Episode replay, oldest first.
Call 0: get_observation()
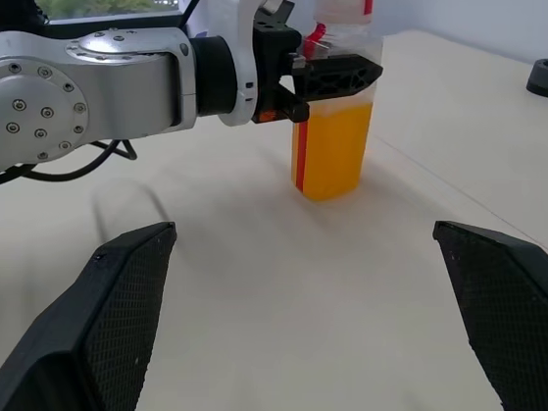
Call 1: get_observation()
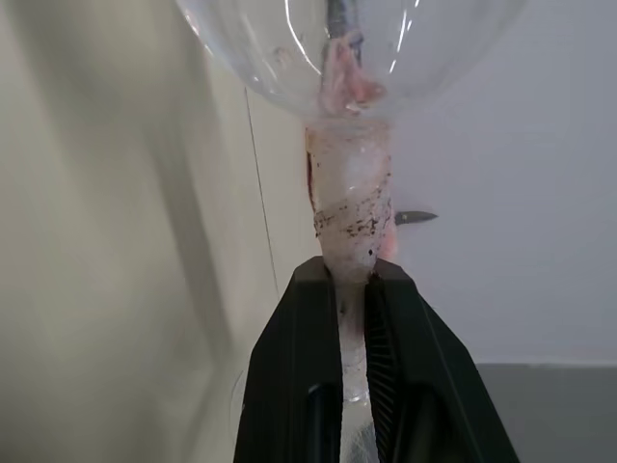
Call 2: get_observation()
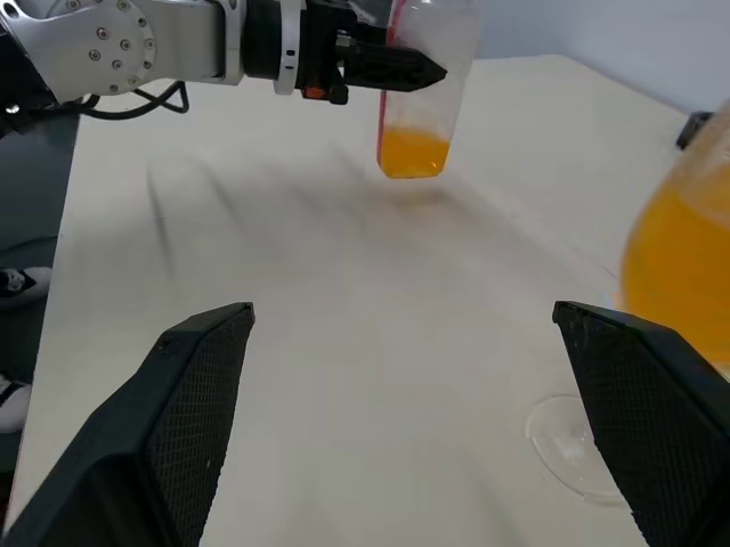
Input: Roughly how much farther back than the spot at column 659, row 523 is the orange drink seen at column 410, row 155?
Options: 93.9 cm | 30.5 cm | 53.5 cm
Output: 30.5 cm
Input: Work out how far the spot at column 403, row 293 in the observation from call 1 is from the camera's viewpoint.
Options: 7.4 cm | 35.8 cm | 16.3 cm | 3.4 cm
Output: 7.4 cm
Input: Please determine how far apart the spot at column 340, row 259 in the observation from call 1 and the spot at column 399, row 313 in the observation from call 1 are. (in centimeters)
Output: 1.6 cm
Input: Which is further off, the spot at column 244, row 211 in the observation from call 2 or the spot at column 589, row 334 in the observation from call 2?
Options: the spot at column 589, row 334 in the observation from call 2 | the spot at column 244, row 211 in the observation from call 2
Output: the spot at column 244, row 211 in the observation from call 2
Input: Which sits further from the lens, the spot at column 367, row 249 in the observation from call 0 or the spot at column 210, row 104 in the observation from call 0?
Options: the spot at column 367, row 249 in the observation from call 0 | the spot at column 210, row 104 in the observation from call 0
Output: the spot at column 367, row 249 in the observation from call 0
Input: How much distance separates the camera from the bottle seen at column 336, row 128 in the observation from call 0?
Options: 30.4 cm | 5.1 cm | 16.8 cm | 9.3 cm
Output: 30.4 cm
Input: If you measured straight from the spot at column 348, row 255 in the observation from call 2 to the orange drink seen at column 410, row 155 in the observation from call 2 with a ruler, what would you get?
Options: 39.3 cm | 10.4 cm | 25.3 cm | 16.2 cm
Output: 10.4 cm
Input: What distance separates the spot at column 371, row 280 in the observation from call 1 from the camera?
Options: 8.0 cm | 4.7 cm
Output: 8.0 cm
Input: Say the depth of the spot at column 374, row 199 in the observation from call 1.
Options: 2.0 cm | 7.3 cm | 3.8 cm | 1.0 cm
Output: 7.3 cm
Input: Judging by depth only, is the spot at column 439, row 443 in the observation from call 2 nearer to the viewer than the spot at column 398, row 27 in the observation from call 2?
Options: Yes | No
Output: Yes
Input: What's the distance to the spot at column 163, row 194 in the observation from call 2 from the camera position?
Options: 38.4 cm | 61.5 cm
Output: 38.4 cm
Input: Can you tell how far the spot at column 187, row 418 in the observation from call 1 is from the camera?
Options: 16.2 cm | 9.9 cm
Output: 9.9 cm
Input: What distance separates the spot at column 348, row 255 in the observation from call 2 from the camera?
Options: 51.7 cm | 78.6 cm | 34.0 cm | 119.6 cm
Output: 34.0 cm
